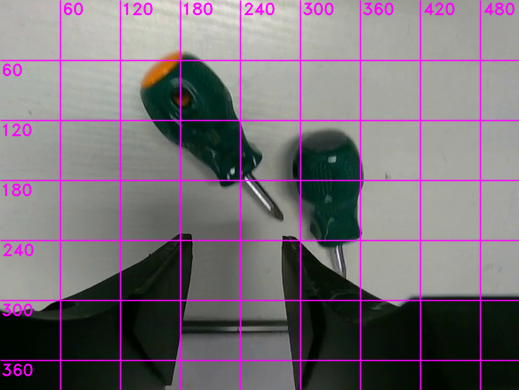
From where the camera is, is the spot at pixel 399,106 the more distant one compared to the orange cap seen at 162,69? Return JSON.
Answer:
{"answer": true}
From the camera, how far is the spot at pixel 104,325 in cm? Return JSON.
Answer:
{"answer_cm": 6.3}
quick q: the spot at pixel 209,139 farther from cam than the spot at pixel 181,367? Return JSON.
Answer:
{"answer": false}
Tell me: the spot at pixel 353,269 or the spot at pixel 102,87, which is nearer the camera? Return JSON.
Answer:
{"answer": "spot at pixel 102,87"}
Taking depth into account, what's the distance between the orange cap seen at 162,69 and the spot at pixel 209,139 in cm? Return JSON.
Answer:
{"answer_cm": 3.2}
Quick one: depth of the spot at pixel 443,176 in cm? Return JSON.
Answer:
{"answer_cm": 21.3}
